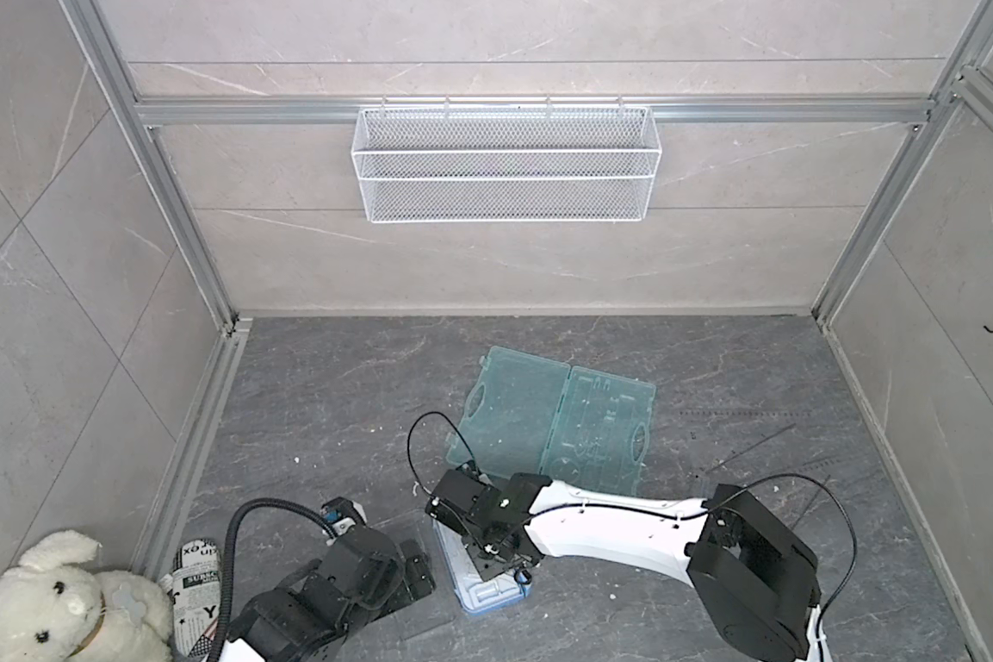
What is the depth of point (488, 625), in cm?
85.8
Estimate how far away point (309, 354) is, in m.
1.175
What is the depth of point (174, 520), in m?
0.986
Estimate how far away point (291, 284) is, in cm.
121.6
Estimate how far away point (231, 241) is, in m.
1.144
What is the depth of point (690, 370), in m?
1.144
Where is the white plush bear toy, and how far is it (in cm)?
(117, 634), 76.2 cm
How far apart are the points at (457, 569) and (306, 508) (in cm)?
27.0
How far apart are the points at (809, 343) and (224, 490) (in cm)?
107.7
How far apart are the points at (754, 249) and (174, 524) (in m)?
1.099
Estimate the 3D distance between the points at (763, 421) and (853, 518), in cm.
19.9
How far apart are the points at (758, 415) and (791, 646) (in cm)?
64.6
